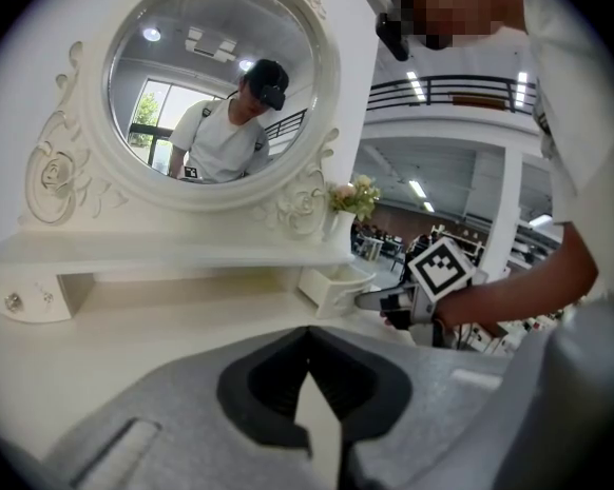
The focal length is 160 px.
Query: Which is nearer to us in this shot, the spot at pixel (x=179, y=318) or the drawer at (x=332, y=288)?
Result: spot at pixel (x=179, y=318)
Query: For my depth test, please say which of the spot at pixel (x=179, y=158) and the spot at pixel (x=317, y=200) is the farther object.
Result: spot at pixel (x=317, y=200)
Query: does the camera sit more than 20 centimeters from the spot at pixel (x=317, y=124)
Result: yes
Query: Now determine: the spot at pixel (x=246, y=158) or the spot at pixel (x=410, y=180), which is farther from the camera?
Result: spot at pixel (x=410, y=180)
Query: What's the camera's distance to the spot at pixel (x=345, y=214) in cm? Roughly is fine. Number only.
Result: 48
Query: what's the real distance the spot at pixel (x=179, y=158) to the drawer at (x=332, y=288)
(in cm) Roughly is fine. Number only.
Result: 35
